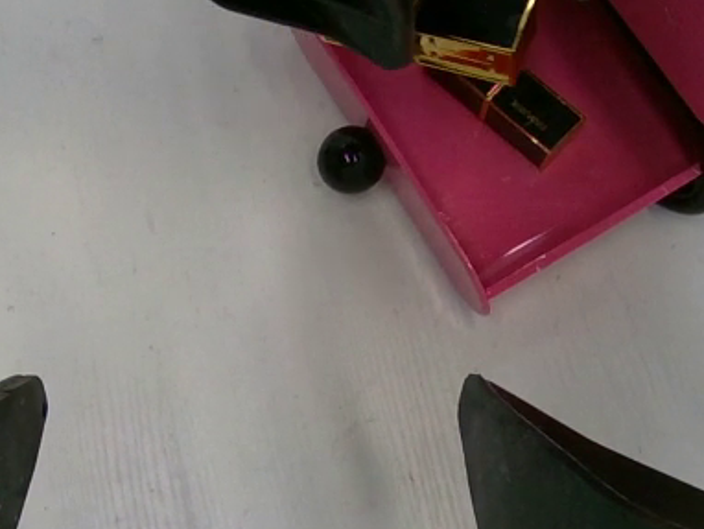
(1) Depth reading at the spot at x=255, y=437 (centimetres)? Leave out the unit.
Solution: 32.0
(2) Say how far the spot at x=695, y=421 is from the spot at x=599, y=408. Report lengths in centimetres. Leave out the unit.
Solution: 4.2
(3) Is the spot at x=122, y=271 less than 20 cm away from where the picture was taken? Yes or no?
Solution: No.
(4) How far is the spot at x=288, y=454 from me, looking through this camera (centimetres)? Leave out the unit.
Solution: 31.8
(5) Measure the straight-line distance from the spot at x=365, y=327 to the spot at x=288, y=454. Report lengths in centimetres. Leave out the unit.
Solution: 6.8
(6) Determine whether the spot at x=365, y=327 is positioned at a distance of less than 50 cm from the camera. Yes or no?
Solution: Yes.
(7) In this image, is the spot at x=85, y=354 over 16 cm away from the camera? Yes or no?
Solution: Yes.
